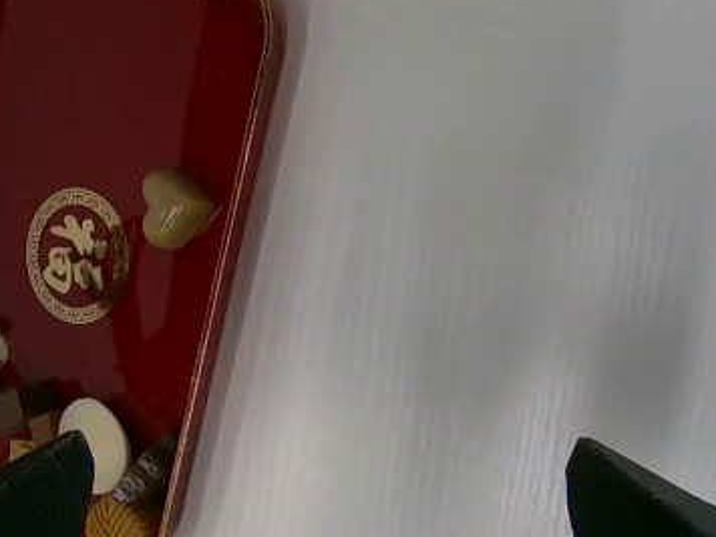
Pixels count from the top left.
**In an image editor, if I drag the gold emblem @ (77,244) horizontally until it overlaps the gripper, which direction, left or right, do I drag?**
Right.

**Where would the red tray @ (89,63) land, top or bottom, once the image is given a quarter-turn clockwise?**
Top.

